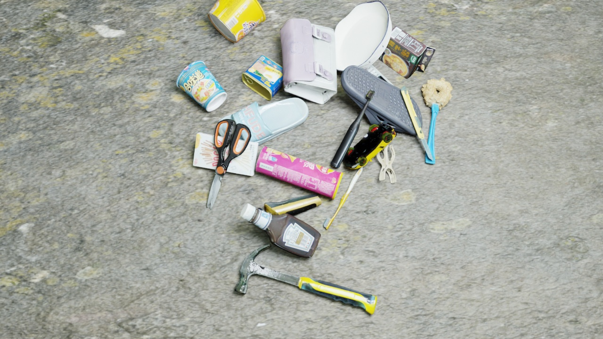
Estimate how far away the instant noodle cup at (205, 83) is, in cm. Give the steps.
Opposite edges: (184, 68), (221, 105)
Physical size across the line of sight: about 13.8 cm
Apparent size = sqrt((221 - 184)^2 + (105 - 68)^2) = 52 px
Focal length: about 430 px
Depth = focal length * physical size / apparent size = 430 * 13.8 / 52 = 114.1 cm
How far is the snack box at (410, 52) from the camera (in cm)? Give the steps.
Opposite edges: (388, 43), (427, 65)
Physical size across the line of sight: about 12.5 cm
Apparent size = sqrt((427 - 388)^2 + (65 - 43)^2) = 45 px
Depth = focal length * physical size / apparent size = 430 * 12.5 / 45 = 119.4 cm
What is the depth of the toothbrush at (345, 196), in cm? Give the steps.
Opposite edges: (362, 168), (324, 228)
Physical size across the line of sight: about 18.0 cm
Apparent size = sqrt((362 - 324)^2 + (228 - 168)^2) = 71 px
Depth = focal length * physical size / apparent size = 430 * 18.0 / 71 = 109.0 cm
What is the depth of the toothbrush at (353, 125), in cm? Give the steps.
Opposite edges: (373, 90), (333, 168)
Physical size across the line of sight: about 22.1 cm
Apparent size = sqrt((373 - 333)^2 + (168 - 90)^2) = 88 px
Depth = focal length * physical size / apparent size = 430 * 22.1 / 88 = 108.0 cm
